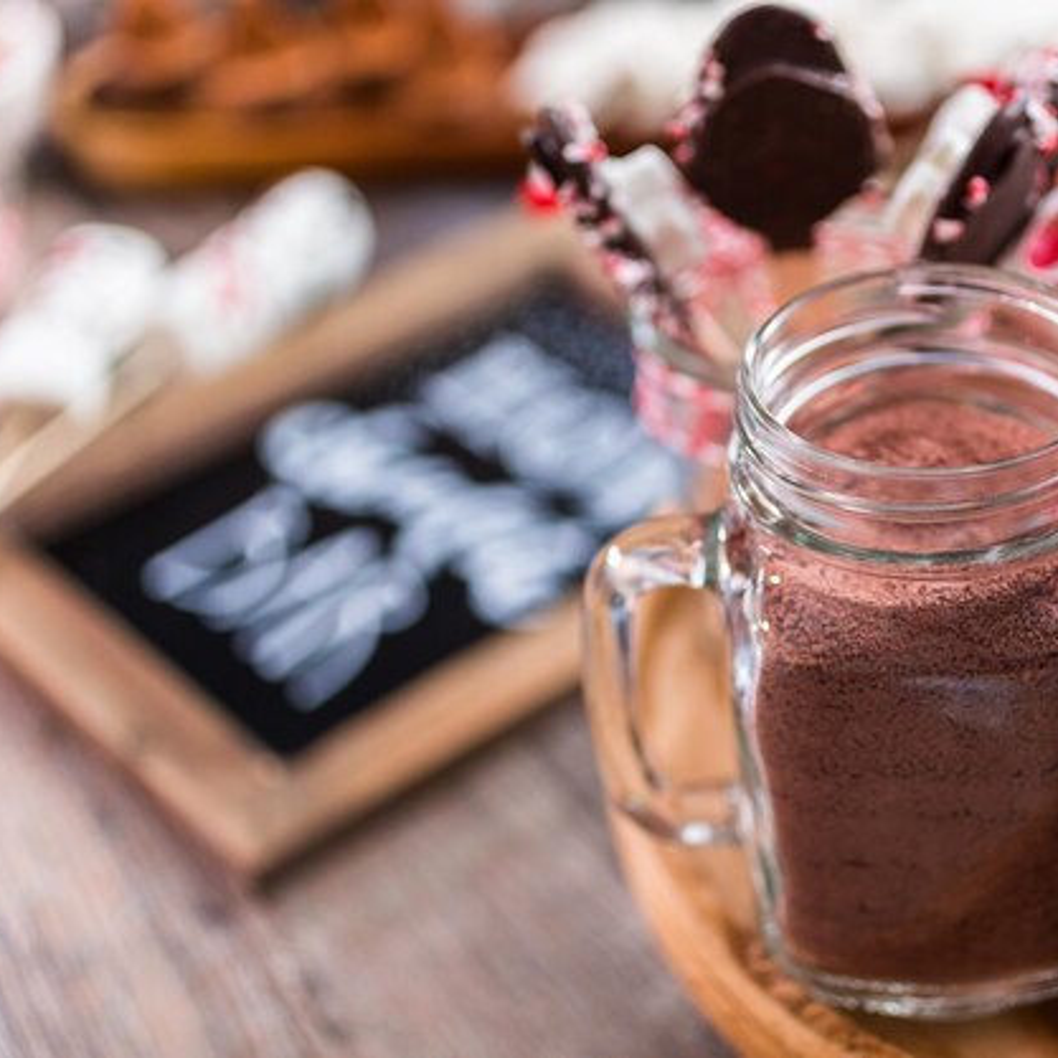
I'd like the distance from the camera to the small glass jar near <914, 643>. Use mm. Reply in plain English.

I'd say 532 mm.

Estimate the camera's range to the wooden tray near <270, 143>. Use mm. Reply in plain English.

That's 1003 mm.

